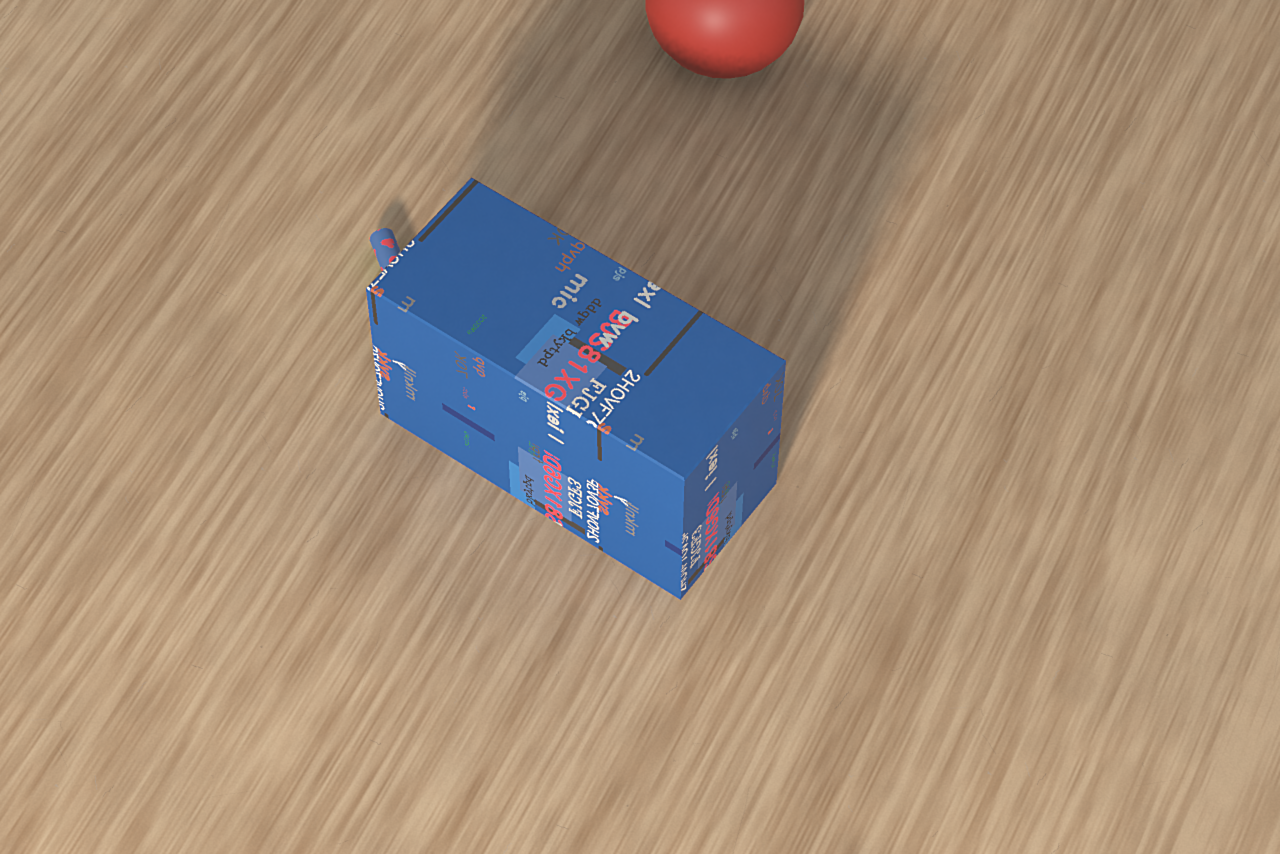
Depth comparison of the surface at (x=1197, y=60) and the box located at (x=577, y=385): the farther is the surface at (x=1197, y=60).
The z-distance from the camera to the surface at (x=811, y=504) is 1.2 meters.
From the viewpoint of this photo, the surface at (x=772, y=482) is 1.2 meters away.
